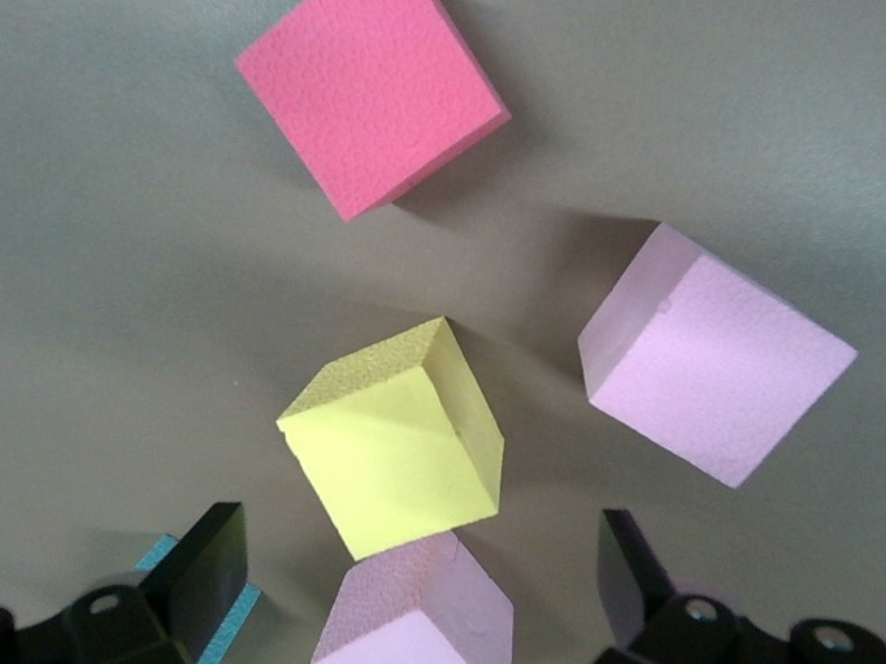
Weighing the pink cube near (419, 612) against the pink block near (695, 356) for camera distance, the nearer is the pink block.
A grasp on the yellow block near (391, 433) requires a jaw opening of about 8 cm.
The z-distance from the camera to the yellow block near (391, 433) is 21 cm.
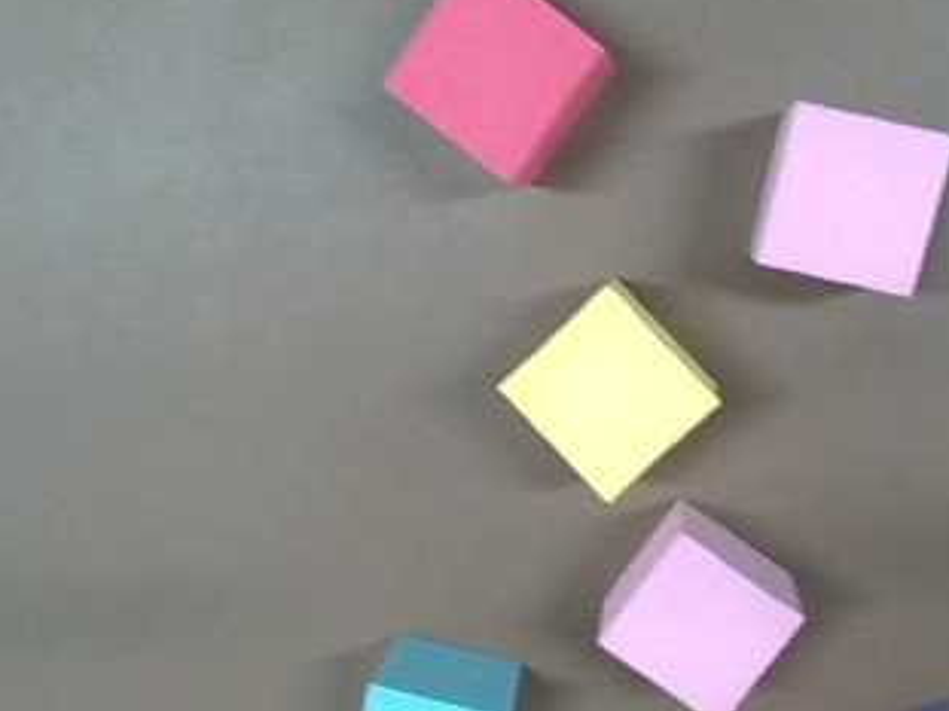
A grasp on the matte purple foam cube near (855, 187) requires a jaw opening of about 6 cm.
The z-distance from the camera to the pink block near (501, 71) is 43 cm.
